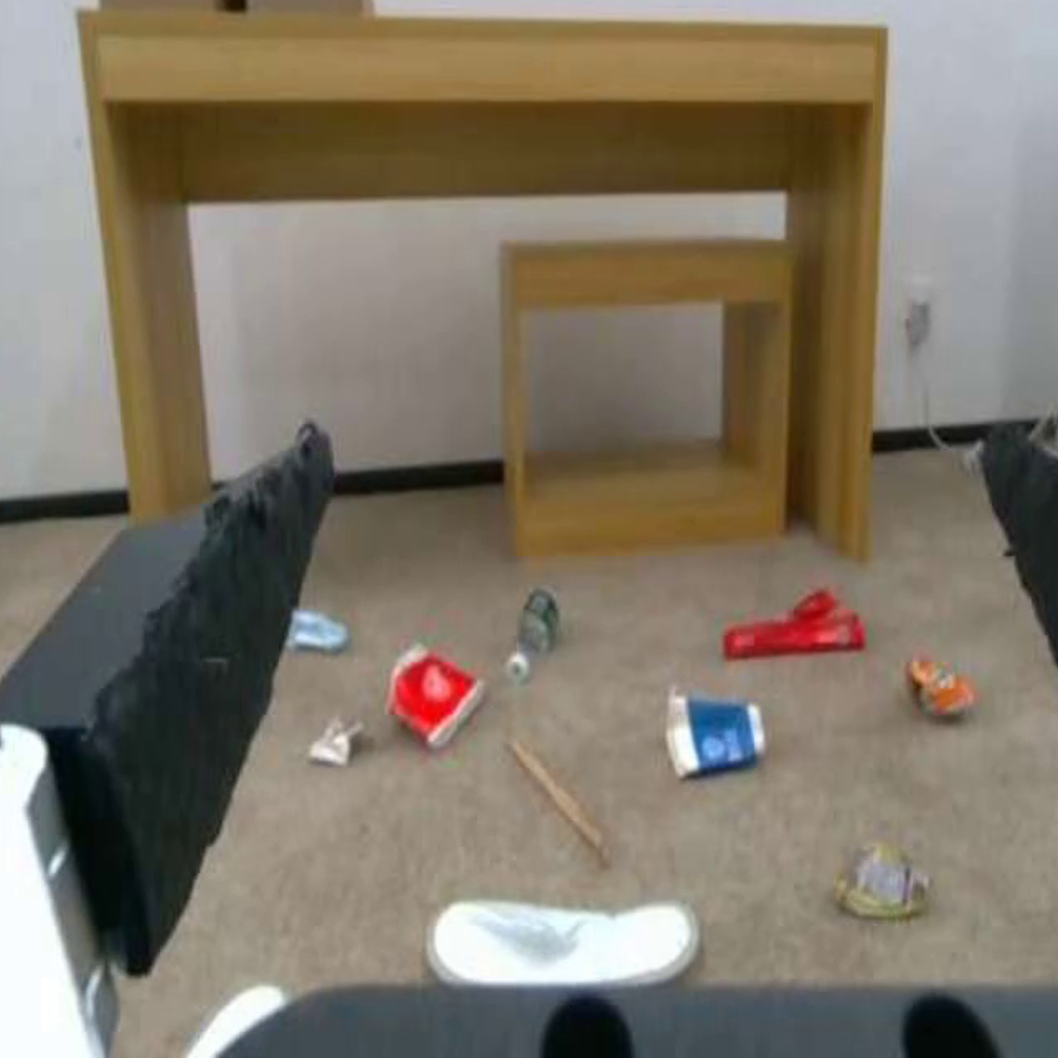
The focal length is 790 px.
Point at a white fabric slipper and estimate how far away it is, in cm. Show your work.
Location: (510, 944)
Opposite edges: (428, 943), (697, 945)
Size in the image = sqrt((697 - 428)^2 + (945 - 943)^2) = 269 px
Physical size: about 25.6 cm
Depth = focal length * physical size / size in the image = 790 * 25.6 / 269 = 75.2 cm
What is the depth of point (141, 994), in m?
0.739
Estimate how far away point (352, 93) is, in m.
1.300
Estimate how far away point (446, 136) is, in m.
1.644
